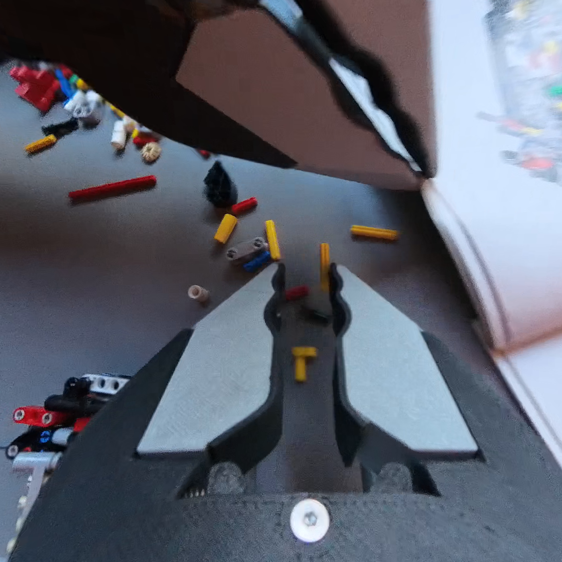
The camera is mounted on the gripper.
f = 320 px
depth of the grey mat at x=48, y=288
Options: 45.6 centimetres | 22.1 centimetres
22.1 centimetres
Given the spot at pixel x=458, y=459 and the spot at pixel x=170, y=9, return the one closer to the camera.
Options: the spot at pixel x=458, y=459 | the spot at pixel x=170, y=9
the spot at pixel x=458, y=459
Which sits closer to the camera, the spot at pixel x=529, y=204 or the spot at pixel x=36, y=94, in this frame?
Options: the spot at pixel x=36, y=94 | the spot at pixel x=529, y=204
the spot at pixel x=529, y=204
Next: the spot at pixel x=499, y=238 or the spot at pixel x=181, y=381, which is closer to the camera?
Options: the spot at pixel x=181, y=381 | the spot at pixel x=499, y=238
the spot at pixel x=181, y=381
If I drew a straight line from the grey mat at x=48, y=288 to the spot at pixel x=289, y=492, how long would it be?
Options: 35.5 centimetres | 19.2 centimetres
19.2 centimetres
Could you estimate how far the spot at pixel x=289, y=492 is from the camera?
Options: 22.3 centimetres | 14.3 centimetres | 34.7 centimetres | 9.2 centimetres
14.3 centimetres
